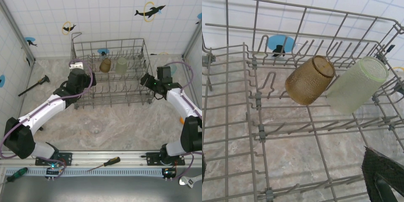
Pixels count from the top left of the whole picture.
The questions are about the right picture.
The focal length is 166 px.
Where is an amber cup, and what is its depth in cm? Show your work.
Location: (309, 80)
Edge pixels: (291, 98), (329, 60)
Apparent size = sqrt((329 - 291)^2 + (98 - 60)^2) = 54 px
True size: about 9.5 cm
Depth = focal length * true size / apparent size = 166 * 9.5 / 54 = 29.2 cm
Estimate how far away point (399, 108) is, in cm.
48.4
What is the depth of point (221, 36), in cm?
45.6
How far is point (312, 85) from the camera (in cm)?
27.7
